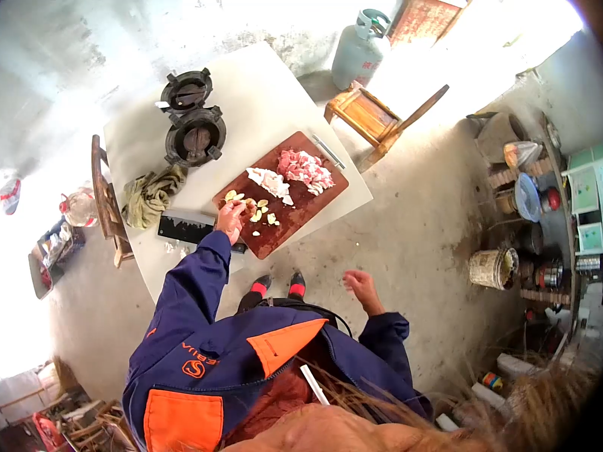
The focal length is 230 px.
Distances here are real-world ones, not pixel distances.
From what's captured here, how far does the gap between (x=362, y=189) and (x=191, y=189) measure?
54.2 centimetres

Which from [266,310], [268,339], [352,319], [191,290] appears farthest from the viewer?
[352,319]

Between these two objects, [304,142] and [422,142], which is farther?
[422,142]

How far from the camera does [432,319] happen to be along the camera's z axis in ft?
4.704

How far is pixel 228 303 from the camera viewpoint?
4.061 feet

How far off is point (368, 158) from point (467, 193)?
1056mm

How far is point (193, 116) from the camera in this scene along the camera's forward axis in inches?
25.44

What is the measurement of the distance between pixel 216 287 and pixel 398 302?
135.2cm

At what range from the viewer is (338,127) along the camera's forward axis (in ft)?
4.955

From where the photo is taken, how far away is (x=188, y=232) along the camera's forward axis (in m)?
0.652

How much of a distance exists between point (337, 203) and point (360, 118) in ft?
2.309

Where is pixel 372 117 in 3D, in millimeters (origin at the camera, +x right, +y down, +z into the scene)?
(404, -591, 1143)

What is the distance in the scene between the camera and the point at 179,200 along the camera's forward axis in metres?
0.659

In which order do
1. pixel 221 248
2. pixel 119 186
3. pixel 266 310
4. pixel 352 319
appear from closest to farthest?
pixel 266 310
pixel 221 248
pixel 119 186
pixel 352 319

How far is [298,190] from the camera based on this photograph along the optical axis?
2.223 feet

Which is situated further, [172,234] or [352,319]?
[352,319]

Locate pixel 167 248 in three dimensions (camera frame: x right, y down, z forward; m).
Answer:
(-0.417, 0.075, 0.641)

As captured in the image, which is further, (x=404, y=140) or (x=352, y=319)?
(x=404, y=140)

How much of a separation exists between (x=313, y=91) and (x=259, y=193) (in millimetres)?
1322

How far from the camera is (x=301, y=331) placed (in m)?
0.247

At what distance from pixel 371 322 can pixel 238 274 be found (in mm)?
1008

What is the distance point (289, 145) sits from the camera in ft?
2.287

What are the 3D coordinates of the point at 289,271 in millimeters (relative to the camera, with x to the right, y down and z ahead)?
(-65, 267, 1340)
